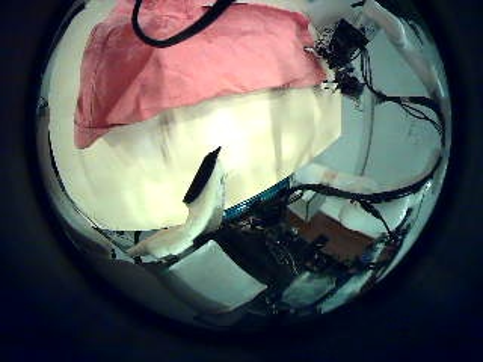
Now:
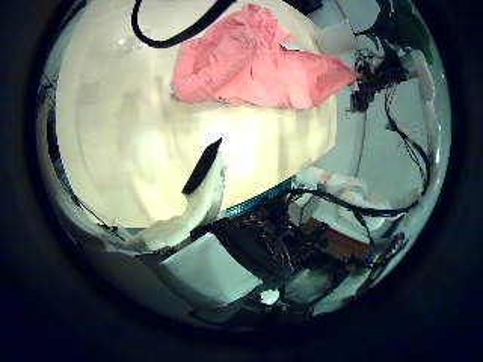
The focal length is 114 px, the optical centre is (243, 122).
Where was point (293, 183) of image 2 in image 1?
[293, 182]
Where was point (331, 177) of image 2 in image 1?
[335, 176]
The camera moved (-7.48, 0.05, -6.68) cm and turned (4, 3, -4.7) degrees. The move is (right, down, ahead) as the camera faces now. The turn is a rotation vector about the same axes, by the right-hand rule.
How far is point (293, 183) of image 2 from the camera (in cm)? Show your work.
In image 1: (293, 182)
Lens distortion: too large to triangulate
Depth by eye ≈ 47.2 cm
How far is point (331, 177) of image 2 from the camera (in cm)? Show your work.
In image 1: (335, 176)
Lens distortion: too large to triangulate
Depth by eye ≈ 35.0 cm
